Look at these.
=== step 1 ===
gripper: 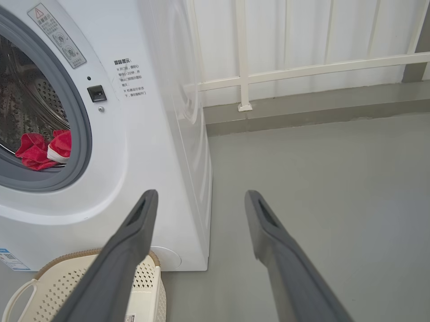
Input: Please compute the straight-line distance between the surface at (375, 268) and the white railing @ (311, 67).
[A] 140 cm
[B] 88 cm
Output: [B]
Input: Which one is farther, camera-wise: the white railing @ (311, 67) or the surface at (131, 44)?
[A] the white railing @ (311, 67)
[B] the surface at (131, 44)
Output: [A]
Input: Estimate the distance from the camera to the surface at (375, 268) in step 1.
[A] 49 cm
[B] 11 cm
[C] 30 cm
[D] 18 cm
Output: [A]
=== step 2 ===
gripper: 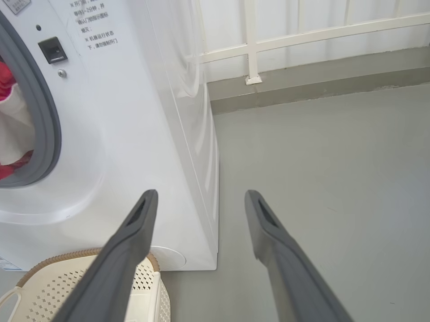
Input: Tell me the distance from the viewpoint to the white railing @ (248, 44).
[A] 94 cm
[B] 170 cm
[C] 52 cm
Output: [A]
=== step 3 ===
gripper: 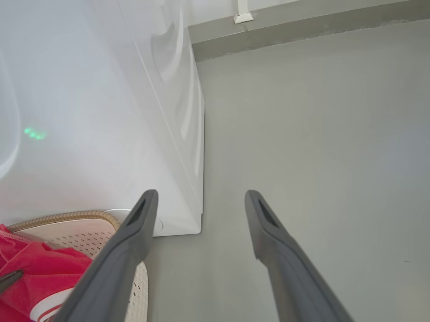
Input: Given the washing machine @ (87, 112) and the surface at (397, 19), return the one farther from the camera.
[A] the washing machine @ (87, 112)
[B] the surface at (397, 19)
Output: [B]
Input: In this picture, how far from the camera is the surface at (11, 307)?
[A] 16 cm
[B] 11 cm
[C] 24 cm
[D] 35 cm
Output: [C]
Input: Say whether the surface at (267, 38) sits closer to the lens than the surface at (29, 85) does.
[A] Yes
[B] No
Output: [B]
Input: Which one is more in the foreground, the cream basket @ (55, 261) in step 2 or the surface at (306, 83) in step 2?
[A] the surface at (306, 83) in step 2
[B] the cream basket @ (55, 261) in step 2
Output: [B]
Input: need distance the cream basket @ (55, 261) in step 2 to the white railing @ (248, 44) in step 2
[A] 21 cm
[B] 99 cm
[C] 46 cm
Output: [B]
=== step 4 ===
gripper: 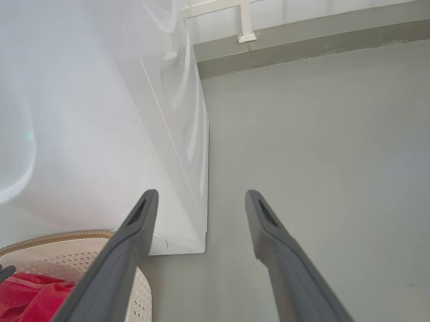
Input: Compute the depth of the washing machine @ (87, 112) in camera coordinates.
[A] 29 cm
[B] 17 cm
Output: [B]
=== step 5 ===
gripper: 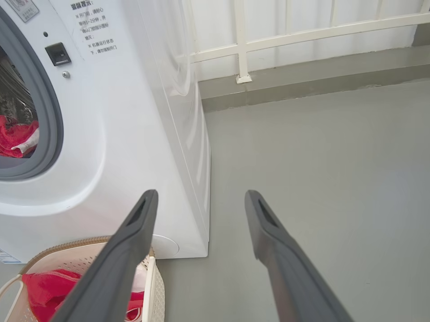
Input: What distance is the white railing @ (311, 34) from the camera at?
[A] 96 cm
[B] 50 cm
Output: [A]
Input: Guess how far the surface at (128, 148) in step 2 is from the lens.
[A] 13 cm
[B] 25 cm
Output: [B]
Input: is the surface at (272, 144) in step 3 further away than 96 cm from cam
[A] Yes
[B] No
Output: [B]
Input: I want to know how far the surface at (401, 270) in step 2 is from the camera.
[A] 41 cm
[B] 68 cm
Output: [A]
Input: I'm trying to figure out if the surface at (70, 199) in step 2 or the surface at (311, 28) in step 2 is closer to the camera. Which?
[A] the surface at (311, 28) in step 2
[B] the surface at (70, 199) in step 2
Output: [B]
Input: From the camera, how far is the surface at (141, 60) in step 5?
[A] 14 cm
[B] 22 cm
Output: [B]
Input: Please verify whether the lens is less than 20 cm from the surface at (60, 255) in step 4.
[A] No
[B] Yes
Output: [A]
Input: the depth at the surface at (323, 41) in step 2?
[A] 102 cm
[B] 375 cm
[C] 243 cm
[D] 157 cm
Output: [A]
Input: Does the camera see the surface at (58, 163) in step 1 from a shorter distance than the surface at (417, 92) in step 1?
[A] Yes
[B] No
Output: [A]
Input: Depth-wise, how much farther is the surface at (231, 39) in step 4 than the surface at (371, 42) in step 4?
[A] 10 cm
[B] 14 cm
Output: [B]
